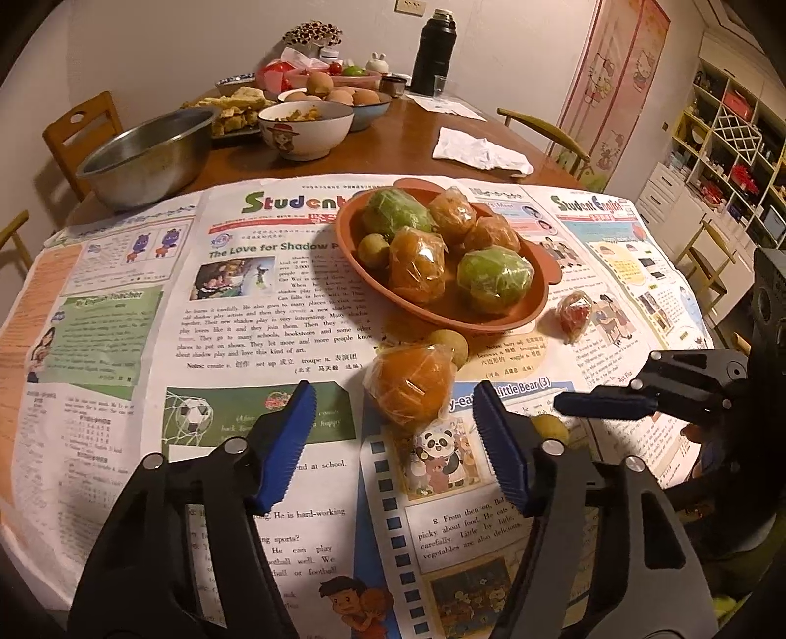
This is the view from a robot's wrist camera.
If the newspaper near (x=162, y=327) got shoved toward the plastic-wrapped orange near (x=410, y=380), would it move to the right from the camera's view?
yes
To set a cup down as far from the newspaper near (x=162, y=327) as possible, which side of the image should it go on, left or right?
right
